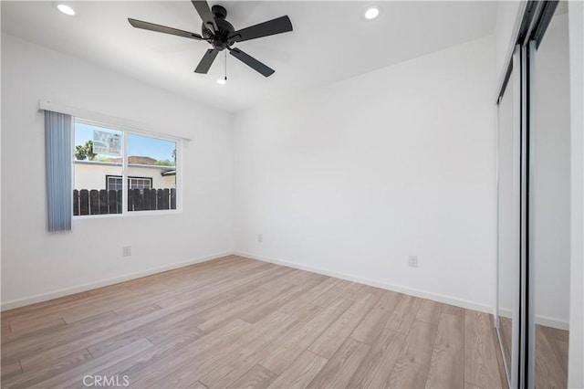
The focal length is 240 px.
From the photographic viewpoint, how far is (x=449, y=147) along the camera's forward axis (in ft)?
8.21

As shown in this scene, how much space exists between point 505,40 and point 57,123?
4.19 metres

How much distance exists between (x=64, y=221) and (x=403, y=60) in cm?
429

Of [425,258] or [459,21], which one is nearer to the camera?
[459,21]

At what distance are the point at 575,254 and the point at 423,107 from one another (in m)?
2.42

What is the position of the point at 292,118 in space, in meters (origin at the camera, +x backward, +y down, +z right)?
(-3.78, -1.22, 0.01)

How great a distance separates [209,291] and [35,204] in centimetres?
205

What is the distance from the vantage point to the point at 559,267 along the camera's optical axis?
0.81 meters

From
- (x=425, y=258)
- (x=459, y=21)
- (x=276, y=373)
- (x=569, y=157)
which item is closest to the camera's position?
(x=569, y=157)

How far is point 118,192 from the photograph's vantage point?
322cm

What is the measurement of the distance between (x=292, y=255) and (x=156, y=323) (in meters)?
2.06

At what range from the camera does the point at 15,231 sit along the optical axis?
2.38 metres

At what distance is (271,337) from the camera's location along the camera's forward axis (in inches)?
75.0

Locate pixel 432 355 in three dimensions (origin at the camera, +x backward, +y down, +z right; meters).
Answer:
(-1.69, 1.15, 1.00)

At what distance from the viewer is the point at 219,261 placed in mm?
4102

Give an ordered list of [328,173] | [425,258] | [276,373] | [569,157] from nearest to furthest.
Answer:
[569,157]
[276,373]
[425,258]
[328,173]

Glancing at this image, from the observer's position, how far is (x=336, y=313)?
230cm

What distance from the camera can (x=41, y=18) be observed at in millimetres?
2115

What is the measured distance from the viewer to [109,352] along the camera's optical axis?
1.73 metres

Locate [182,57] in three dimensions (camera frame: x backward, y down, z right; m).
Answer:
(-2.70, -1.57, -1.24)

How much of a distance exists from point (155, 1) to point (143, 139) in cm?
209

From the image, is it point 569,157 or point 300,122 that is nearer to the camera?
point 569,157

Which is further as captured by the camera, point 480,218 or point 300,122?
point 300,122
